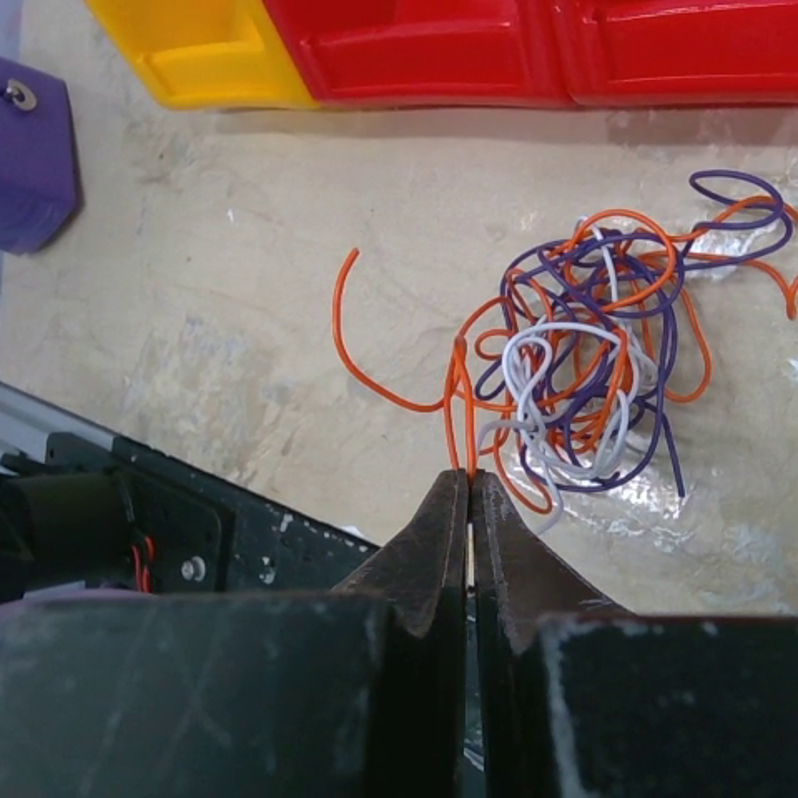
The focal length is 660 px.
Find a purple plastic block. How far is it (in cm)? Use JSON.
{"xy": [5, 167], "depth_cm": 40.5}
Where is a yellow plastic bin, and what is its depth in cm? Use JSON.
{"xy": [201, 54], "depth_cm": 29.1}
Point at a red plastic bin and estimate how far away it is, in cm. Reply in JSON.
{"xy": [359, 50], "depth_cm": 24.3}
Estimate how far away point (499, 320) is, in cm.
26.0
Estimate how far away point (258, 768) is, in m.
0.029
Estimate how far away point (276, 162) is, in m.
0.334
